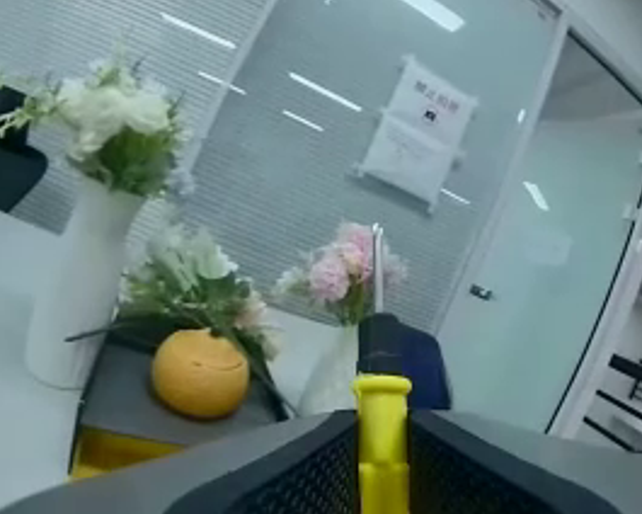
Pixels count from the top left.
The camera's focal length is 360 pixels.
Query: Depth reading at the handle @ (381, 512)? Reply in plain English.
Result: The handle @ (381, 512) lies at roughly 9.9 centimeters from the camera.
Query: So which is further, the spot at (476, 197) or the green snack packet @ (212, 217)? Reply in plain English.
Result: I can't see the green snack packet here.
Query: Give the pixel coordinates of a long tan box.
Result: This image doesn't seem to have a long tan box in it.
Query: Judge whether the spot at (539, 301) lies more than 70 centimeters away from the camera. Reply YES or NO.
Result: YES
